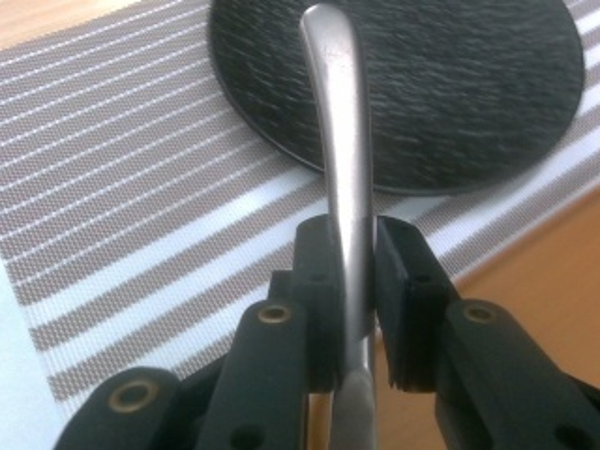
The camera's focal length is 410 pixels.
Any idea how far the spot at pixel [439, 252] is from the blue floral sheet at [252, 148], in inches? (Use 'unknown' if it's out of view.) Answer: unknown
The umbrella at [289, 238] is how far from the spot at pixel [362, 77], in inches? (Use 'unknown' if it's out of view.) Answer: unknown
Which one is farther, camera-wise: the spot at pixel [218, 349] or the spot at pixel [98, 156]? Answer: the spot at pixel [98, 156]
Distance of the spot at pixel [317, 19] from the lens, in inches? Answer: around 4.1 in
